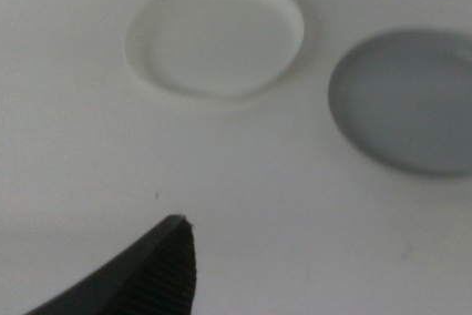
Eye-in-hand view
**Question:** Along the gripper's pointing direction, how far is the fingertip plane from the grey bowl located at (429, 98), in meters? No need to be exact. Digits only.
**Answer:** 0.37

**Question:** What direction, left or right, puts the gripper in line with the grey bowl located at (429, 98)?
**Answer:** right

